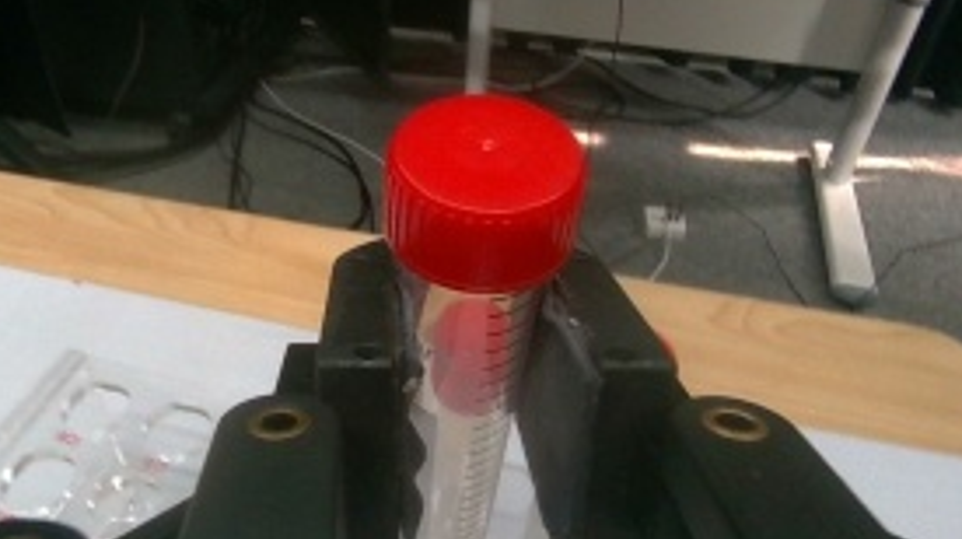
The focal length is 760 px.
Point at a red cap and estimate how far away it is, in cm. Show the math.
Location: (484, 187)
Endpoints: (386, 194), (582, 194)
Size in pixels = 582 - 386 = 196 px
True size ~ 1.7 cm
Distance = focal length * true size / size in pixels = 760 * 1.7 / 196 = 6.6 cm
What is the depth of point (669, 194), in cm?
152.0
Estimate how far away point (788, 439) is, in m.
0.066
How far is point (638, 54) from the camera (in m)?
2.011
